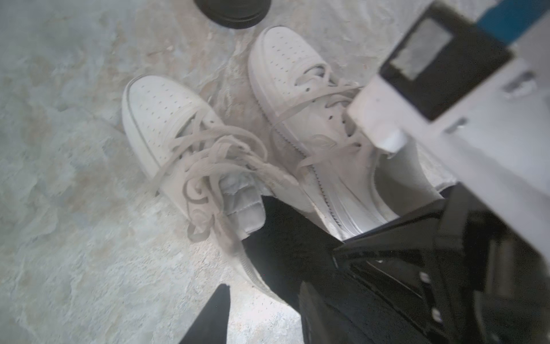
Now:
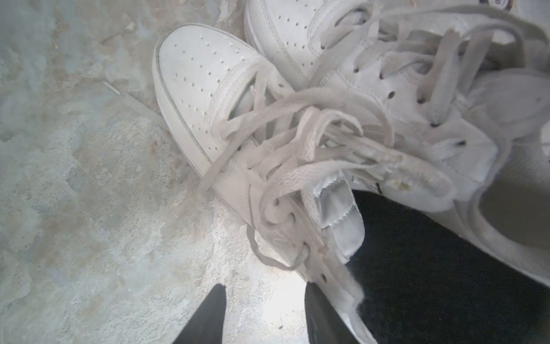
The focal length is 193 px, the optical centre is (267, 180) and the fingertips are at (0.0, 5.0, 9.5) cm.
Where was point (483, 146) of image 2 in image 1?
[368, 147]
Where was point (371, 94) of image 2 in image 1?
[320, 115]
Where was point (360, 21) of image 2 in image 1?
[320, 73]
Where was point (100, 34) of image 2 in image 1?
[147, 49]
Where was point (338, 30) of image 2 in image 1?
[305, 76]
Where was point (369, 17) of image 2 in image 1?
[325, 72]
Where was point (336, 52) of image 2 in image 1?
[303, 89]
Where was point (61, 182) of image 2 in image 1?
[98, 148]
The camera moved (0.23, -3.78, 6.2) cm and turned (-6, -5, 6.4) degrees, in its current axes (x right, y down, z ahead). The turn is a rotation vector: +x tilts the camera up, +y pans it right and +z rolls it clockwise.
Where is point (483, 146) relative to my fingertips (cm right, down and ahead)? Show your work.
Match in image 1: (368, 147)
Lens distortion: small
Corrected for the turn = (368, 147) rotated by (6, 5, -6.4) degrees = (388, 110)
Disparity in x = 388 − 483 = -95 px
Pixels from centre = 388 − 267 = 121 px
Depth = (focal length × move right − pixels from centre × move ahead) ÷ disparity = (193 × 0.23 − 121 × 6.2) ÷ (-95) = (44.39 − 750.2) ÷ (-95) = -705.81 ÷ (-95) = 7.4 cm
Right of the camera = (x − centre x) × depth ÷ focal length = (483 − 267) × 7.4 ÷ 193 = 8.3 cm
Down from the camera = (y − centre y) × depth ÷ focal length = (146 − 180) × 7.4 ÷ 193 = -1.3 cm
Offset = (right, down, depth) − fingertips = (8.3, -1.3, 7.4) − (0.0, 5.0, 9.5) = (8.3, -6.3, -2.1) cm
Would the fingertips close on that exact spot? no
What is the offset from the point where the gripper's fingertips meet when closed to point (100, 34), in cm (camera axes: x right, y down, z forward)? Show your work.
Match in image 1: (147, 49)
Lens distortion: small
Corrected for the turn = (147, 49) rotated by (6, 5, -6.4) degrees = (146, 40)
Disparity in x = 146 − 100 = 46 px
Pixels from centre = 146 − 267 = -121 px
Depth = (focal length × move right − pixels from centre × move ahead) ÷ disparity = (193 × 0.23 − (-121) × 6.2) ÷ 46 = (44.39 − (-750.2)) ÷ 46 = 794.59 ÷ 46 = 17.3 cm
Right of the camera ≈ -15.0 cm
Down from the camera ≈ -12.4 cm
Offset = (right, down, depth) − fingertips = (-15.0, -12.4, 17.3) − (0.0, 5.0, 9.5) = (-15.0, -17.4, 7.8) cm
Would the fingertips close on that exact spot? no
